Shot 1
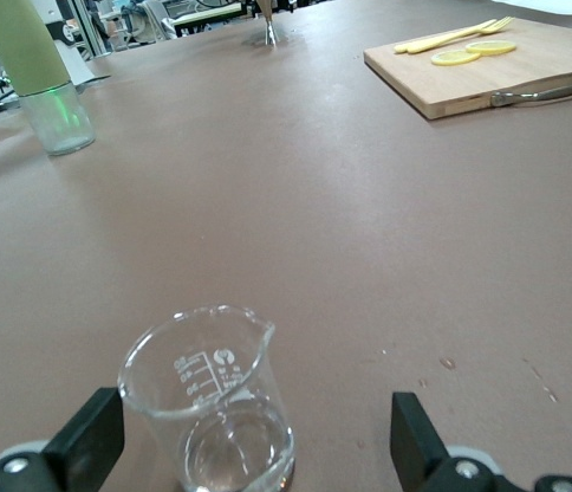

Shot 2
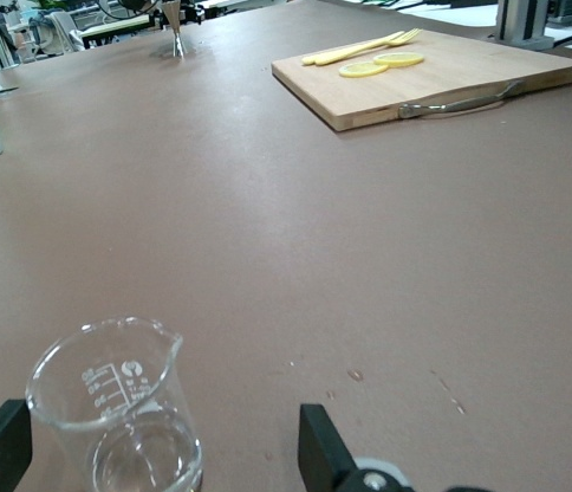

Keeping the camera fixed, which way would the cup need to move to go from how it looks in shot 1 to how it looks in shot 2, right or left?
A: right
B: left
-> B
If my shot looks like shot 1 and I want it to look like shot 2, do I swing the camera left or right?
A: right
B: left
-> A
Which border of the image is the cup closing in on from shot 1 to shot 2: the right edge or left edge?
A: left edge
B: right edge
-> A
